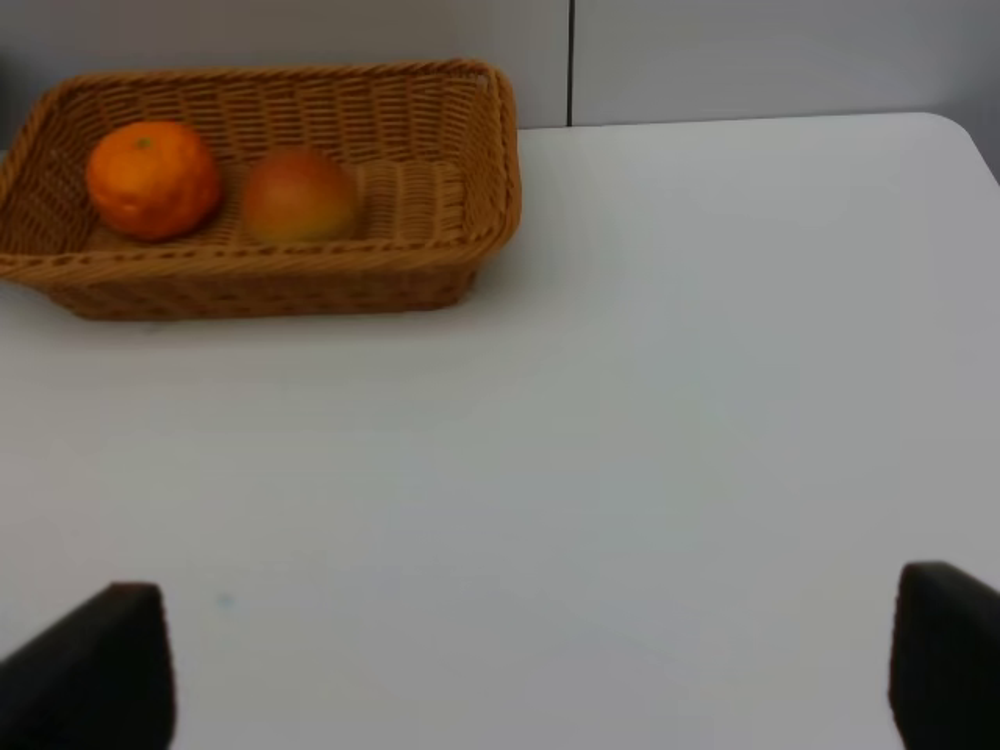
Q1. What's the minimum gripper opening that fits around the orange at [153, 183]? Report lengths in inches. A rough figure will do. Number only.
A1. 3

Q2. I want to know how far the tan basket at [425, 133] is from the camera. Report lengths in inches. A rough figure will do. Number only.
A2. 23

